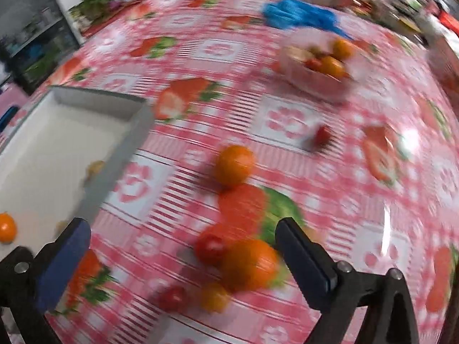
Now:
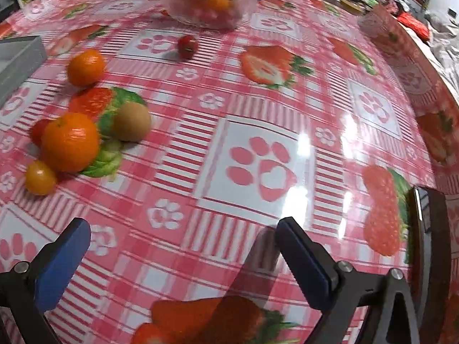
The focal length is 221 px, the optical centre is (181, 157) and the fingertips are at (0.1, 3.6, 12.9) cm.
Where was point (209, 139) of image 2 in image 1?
[352, 248]
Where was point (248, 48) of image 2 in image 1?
[365, 130]
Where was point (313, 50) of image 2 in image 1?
[408, 121]
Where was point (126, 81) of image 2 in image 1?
[274, 178]
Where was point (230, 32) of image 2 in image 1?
[345, 104]
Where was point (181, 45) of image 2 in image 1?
[321, 138]
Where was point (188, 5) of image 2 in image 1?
[309, 72]
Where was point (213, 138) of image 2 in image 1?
[354, 247]
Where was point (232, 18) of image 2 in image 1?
[349, 88]
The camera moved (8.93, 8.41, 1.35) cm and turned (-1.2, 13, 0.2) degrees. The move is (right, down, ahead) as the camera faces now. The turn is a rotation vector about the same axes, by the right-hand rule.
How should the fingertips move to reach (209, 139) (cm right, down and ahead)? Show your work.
In image 1: (352, 248)
Lens distortion: too large to triangulate
Depth ≈ 14.8 cm
Right of the camera = (x − centre x) × depth / focal length = (209 − 181) × 14.8 / 221 = 1.9 cm
Down from the camera = (y − centre y) × depth / focal length = (139 − 157) × 14.8 / 221 = -1.2 cm
Offset = (right, down, depth) − fingertips = (1.9, -1.2, 14.8) − (0.1, 3.6, 12.9) = (1.8, -4.8, 1.9) cm
Is that point where the fingertips would close? no
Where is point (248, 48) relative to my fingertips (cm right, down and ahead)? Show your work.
In image 1: (365, 130)
Lens distortion: too large to triangulate
Depth ≈ 21.3 cm
Right of the camera ≈ 7.3 cm
Down from the camera ≈ -12.0 cm
Offset = (right, down, depth) − fingertips = (7.3, -12.0, 21.3) − (0.1, 3.6, 12.9) = (7.2, -15.6, 8.4) cm
Is that point where the fingertips would close? no
